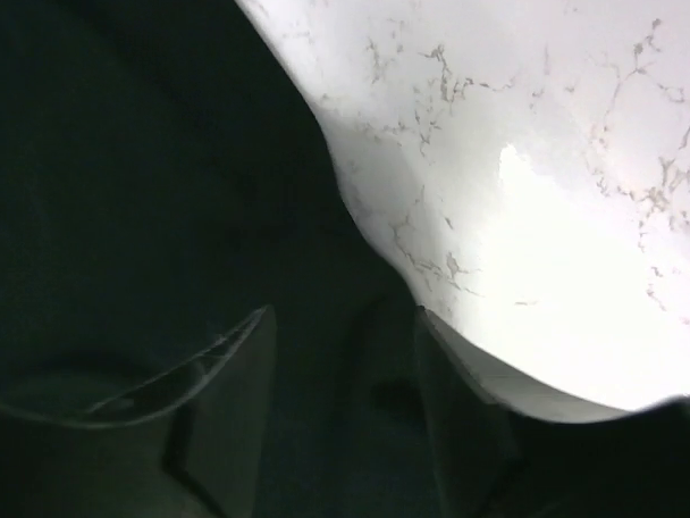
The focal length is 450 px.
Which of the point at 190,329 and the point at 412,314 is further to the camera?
the point at 190,329

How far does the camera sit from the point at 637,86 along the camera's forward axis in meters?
0.18

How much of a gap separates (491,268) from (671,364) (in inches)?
3.86

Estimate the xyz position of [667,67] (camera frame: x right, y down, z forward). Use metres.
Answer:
(0.130, -0.077, 0.175)

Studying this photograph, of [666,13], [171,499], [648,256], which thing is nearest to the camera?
[171,499]

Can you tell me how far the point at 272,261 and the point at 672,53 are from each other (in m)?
0.20

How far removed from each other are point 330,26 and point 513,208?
118 millimetres

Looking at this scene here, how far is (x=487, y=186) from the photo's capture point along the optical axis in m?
0.21

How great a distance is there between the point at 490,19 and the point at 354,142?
0.256ft

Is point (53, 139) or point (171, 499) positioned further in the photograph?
point (53, 139)

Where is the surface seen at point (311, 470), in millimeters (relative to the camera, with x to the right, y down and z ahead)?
(-20, 130, 272)

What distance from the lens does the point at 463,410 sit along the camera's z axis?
81 mm

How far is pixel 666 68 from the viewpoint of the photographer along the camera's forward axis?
17.5 centimetres

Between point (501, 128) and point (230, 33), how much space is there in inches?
5.26

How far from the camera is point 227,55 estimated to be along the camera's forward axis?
0.21m

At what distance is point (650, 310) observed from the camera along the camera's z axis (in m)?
0.21

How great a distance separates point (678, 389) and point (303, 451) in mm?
204

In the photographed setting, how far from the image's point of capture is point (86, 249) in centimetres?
26.6

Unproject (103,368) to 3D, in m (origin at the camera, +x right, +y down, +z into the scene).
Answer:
(-0.157, 0.071, 0.288)

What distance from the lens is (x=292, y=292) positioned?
243 mm

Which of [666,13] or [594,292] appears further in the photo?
[594,292]

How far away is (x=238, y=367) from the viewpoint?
9.6 centimetres

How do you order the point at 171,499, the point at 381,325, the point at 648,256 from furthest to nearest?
the point at 381,325 > the point at 648,256 > the point at 171,499
